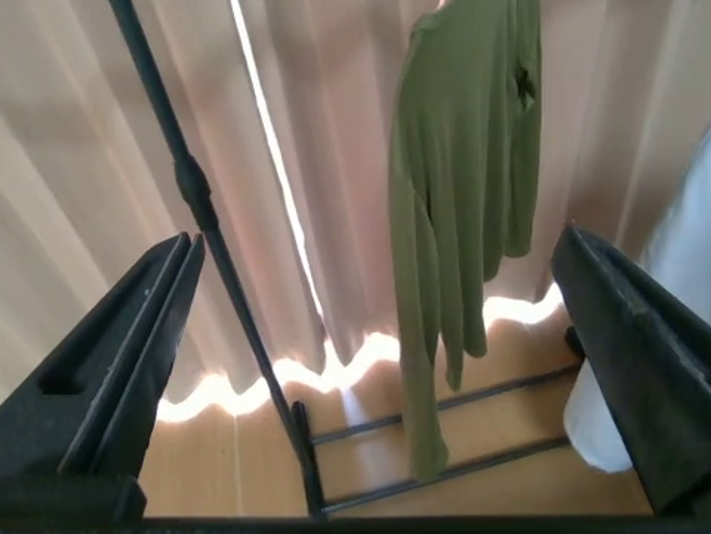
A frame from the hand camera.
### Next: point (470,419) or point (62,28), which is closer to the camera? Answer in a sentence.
Between point (470,419) and point (62,28), the one more in the foreground is point (62,28).

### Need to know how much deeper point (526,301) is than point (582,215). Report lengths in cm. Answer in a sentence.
The depth of point (526,301) minus the depth of point (582,215) comes out to 15.6 centimetres.

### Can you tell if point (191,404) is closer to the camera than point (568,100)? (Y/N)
N

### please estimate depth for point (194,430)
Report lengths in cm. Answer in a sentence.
The camera is separated from point (194,430) by 112.1 centimetres.

